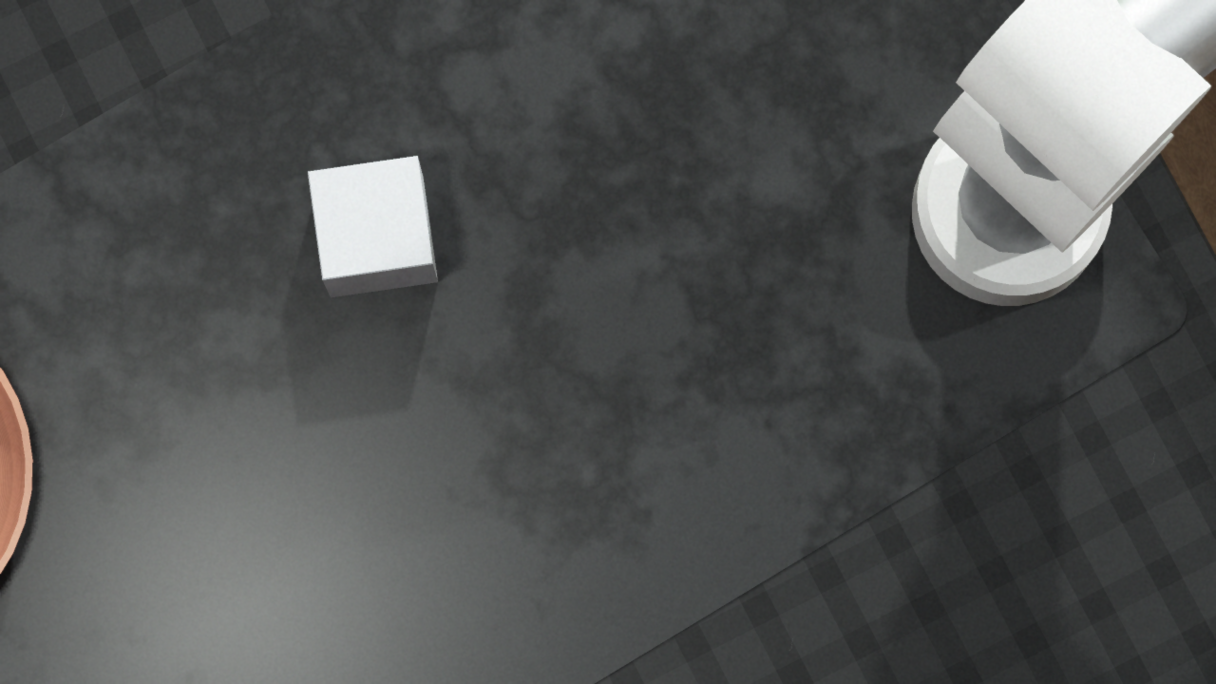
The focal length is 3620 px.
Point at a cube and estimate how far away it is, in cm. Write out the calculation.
Position in the image: (372, 226)
Edge pixels: (317, 235), (429, 219)
Apparent span = √((429 - 317)² + (235 - 219)²) = 113 px
Actual span ≈ 4.7 cm
Distance = focal length · actual span / apparent span = 3620 · 4.7 / 113 = 150.6 cm
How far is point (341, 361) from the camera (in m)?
1.54
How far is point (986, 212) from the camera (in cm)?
146.0
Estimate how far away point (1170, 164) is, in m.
2.26
